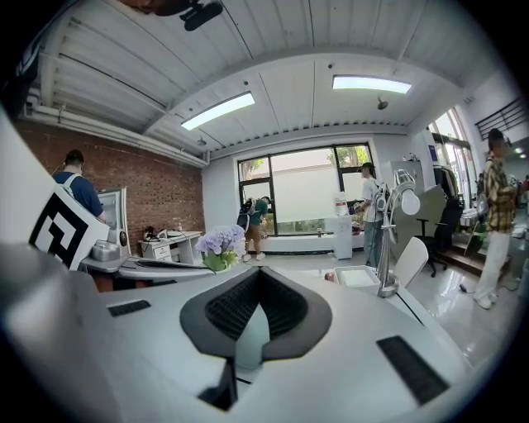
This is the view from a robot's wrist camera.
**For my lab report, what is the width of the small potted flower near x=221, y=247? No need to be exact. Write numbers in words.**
Twelve centimetres.

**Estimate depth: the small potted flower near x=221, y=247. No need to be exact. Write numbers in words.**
Twenty-nine centimetres.

